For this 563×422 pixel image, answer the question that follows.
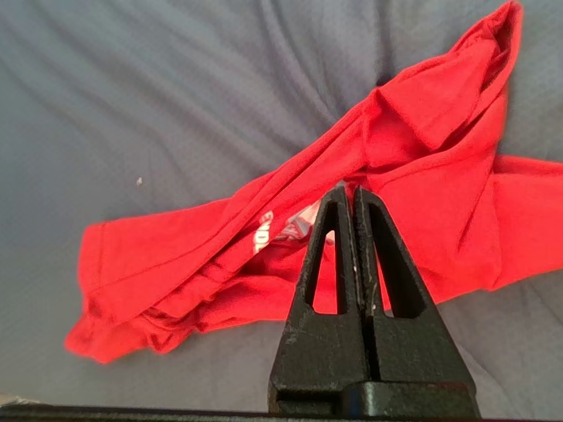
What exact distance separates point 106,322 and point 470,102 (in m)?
0.367

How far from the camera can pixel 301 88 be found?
0.358 meters

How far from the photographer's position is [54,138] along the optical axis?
0.460 meters

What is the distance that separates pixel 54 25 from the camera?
487 millimetres

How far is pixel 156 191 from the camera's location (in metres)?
0.403

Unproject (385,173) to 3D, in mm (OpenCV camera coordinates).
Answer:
(79, -29, 281)

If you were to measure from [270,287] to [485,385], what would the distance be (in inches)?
7.53

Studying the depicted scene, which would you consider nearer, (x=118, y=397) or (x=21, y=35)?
(x=118, y=397)

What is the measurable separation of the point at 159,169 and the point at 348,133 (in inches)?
8.41

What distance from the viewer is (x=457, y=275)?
25.2 cm

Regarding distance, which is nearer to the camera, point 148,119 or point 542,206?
point 542,206

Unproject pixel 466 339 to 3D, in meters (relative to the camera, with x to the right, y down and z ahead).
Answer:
(0.151, 0.105, 0.293)

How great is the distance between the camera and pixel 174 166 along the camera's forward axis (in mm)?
399

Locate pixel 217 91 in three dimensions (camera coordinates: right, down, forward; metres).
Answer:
(-0.065, -0.122, 0.393)

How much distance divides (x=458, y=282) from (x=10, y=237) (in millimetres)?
483

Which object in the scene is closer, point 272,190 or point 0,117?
point 272,190

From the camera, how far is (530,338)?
277mm

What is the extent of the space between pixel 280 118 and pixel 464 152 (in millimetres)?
174

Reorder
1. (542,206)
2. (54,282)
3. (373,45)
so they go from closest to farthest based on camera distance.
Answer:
(542,206)
(373,45)
(54,282)

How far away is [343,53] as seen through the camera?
1.153ft

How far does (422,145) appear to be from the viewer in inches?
10.63

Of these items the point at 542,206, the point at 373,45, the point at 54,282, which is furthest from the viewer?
the point at 54,282

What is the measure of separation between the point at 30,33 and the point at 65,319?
0.354 metres
